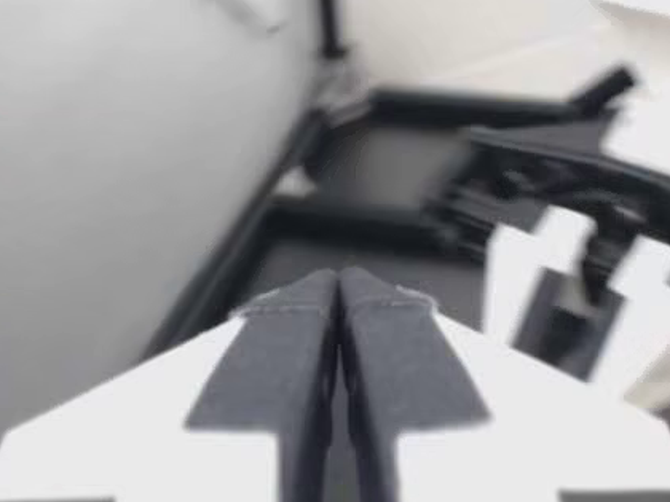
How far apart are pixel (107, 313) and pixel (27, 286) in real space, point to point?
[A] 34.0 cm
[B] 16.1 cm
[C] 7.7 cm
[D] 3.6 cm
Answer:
[C]
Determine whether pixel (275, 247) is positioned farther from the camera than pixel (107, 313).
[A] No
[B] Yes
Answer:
[B]
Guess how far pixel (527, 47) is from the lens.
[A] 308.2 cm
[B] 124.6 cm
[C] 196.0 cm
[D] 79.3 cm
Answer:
[D]
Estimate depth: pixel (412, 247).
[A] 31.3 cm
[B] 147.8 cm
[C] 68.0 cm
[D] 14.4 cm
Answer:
[C]
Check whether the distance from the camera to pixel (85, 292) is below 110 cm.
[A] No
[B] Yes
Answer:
[B]
